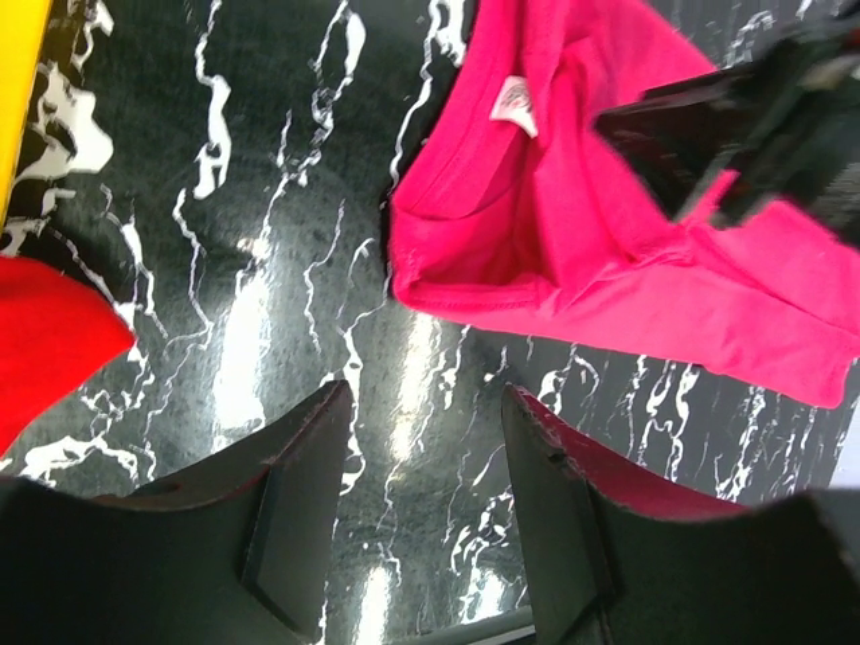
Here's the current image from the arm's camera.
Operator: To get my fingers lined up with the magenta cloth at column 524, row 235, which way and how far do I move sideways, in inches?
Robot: right: 2.1 inches
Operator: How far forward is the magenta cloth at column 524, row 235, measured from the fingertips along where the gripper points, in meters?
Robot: approx. 0.155 meters
